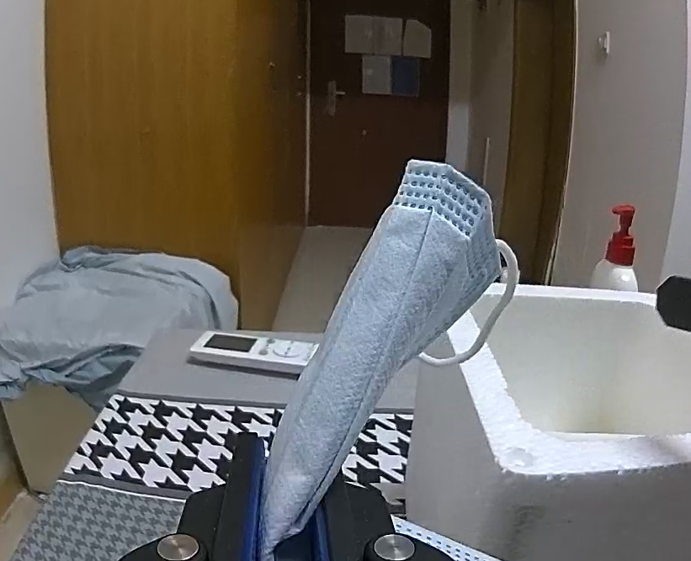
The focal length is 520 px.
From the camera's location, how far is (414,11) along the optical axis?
137.55 inches

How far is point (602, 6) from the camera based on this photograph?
63.41 inches

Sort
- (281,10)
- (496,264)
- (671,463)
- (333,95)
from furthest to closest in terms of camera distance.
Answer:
(333,95), (281,10), (671,463), (496,264)

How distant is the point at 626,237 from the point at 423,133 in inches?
140.56

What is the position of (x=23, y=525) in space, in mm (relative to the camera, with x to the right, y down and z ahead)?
(-847, 652, 1073)

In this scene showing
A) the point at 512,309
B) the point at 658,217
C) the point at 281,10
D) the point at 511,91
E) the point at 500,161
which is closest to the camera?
the point at 512,309

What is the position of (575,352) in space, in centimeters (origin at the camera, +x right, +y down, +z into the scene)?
(14.9, 4.4, 30.8)

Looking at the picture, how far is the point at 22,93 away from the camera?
1.16 metres

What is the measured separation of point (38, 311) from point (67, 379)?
0.26m

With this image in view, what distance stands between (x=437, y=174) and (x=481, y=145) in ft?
11.63

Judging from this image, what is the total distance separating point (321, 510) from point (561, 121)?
2.46 meters

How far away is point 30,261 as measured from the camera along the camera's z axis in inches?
50.93

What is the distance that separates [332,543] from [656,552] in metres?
0.17

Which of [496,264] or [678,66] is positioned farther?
[678,66]

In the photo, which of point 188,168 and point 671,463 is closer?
point 671,463

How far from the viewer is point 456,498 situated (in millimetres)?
201

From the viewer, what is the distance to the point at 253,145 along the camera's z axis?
1.68 metres

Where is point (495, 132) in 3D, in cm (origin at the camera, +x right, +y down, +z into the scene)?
(95.0, -92.6, 306.9)

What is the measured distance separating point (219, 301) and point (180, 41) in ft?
2.42

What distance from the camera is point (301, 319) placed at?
2.45m

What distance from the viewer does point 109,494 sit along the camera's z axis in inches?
12.89

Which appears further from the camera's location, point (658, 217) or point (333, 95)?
point (333, 95)

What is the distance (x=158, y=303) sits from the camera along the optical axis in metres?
1.22
